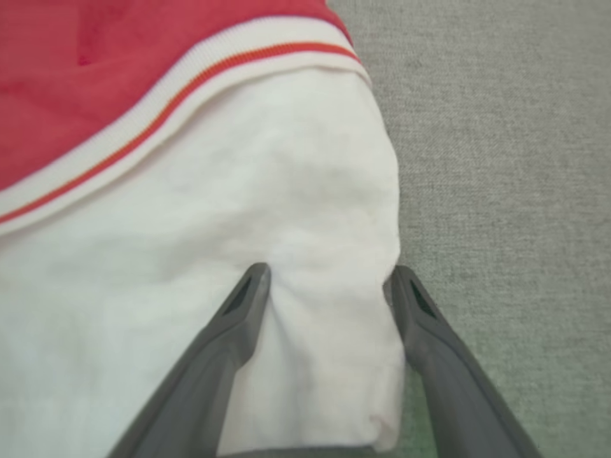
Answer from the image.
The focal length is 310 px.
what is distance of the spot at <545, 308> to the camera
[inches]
3.5 inches
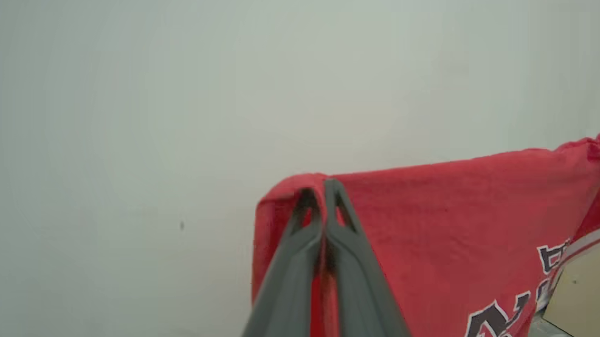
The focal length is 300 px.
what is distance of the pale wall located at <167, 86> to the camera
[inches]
11.3 inches
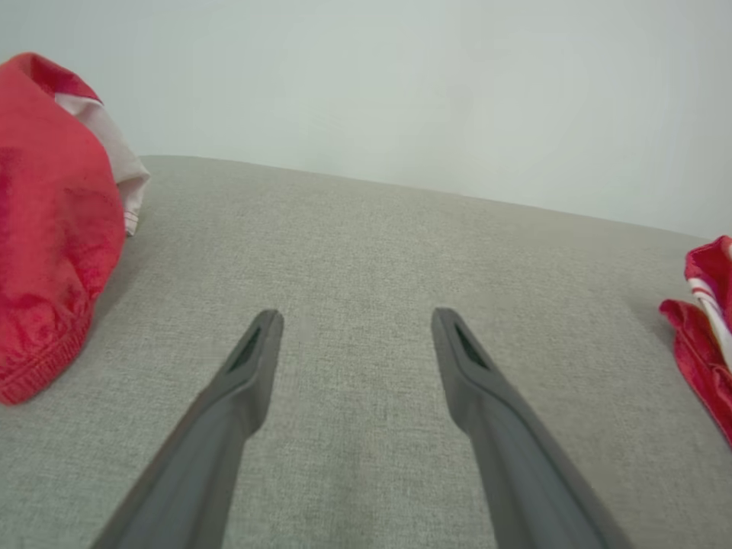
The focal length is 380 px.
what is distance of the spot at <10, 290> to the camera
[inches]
6.1 inches
